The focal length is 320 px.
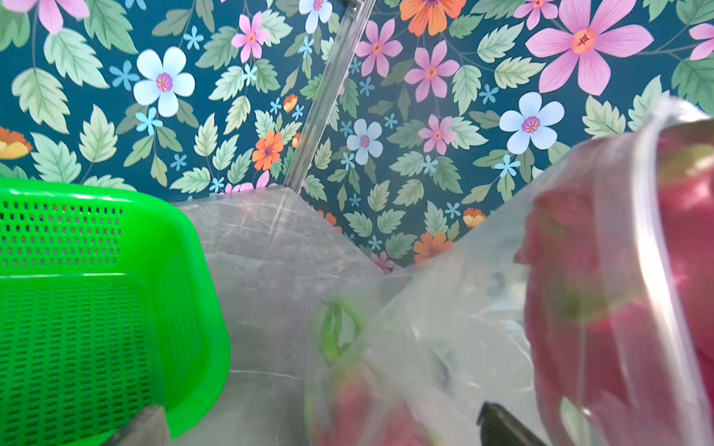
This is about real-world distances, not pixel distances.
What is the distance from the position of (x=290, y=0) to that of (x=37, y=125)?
0.39 metres

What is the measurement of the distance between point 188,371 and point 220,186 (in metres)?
0.43

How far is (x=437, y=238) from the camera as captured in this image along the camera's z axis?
692mm

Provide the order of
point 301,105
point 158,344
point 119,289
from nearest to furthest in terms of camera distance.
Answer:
point 158,344 → point 119,289 → point 301,105

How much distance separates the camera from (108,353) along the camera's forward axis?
0.30 m

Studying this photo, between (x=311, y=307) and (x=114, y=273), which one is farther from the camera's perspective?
(x=311, y=307)

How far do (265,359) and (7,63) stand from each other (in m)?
0.40

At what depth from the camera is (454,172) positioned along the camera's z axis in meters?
0.65

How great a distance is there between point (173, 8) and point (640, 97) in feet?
2.13

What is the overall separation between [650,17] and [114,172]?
772 millimetres

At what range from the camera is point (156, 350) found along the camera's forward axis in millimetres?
323

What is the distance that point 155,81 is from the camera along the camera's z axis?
42.5 centimetres

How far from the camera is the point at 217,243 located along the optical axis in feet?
1.66

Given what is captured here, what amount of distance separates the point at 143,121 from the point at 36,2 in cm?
15.9

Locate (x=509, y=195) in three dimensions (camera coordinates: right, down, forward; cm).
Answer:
(27.0, -4.4, 61.2)

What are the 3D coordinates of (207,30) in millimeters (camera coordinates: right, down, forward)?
(-213, -253, 447)

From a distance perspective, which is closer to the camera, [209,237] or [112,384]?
[112,384]

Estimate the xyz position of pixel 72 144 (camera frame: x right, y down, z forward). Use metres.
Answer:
(-0.360, -0.094, 0.381)

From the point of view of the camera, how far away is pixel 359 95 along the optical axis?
710 mm

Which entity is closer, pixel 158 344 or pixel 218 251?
pixel 158 344

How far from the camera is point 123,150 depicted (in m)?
0.44

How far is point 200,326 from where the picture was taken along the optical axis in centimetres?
27.5

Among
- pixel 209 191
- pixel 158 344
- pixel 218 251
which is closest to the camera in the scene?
pixel 158 344
